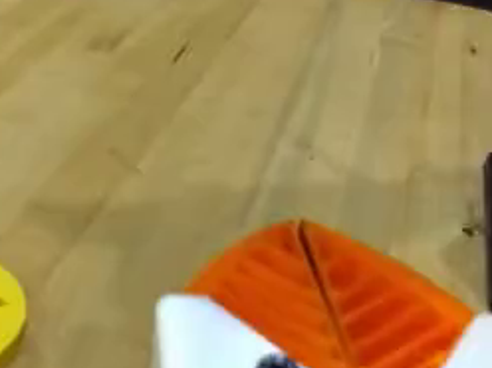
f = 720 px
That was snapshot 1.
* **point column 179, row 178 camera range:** 51 cm
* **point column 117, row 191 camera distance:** 49 cm
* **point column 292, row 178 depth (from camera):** 54 cm
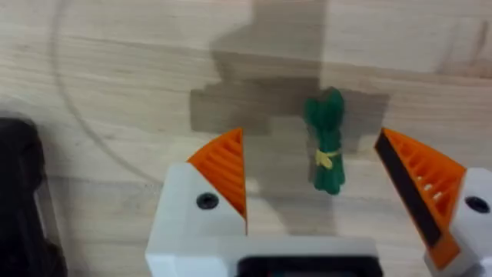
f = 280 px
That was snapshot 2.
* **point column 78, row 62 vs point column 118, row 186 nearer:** point column 78, row 62
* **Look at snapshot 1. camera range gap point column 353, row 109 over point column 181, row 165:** 12 cm
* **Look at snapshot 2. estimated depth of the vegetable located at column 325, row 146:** 25 cm
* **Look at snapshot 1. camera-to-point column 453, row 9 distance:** 93 cm
